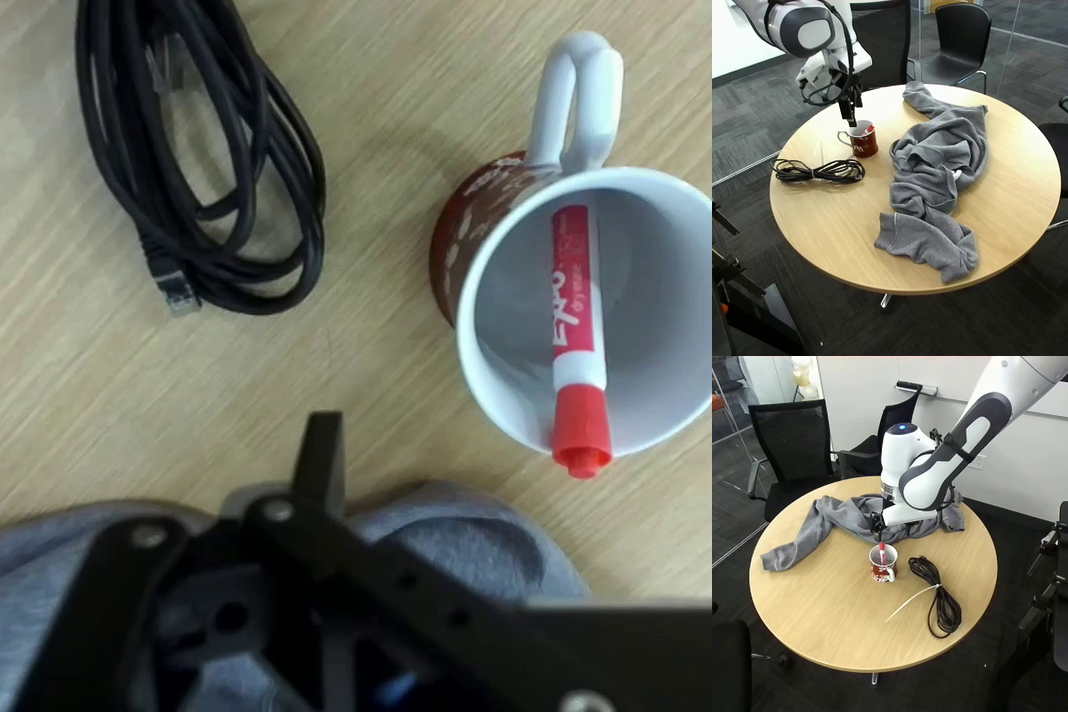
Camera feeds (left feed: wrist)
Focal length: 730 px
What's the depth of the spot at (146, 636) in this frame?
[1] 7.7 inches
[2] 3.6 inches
2
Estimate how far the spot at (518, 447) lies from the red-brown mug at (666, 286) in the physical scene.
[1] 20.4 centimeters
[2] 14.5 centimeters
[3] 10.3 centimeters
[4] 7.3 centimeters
3
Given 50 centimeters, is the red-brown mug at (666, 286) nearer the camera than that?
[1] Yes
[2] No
1
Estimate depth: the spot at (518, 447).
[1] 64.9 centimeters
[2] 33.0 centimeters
2
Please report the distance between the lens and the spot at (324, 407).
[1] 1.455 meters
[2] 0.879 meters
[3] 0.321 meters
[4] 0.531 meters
3
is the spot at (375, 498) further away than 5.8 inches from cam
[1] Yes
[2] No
1
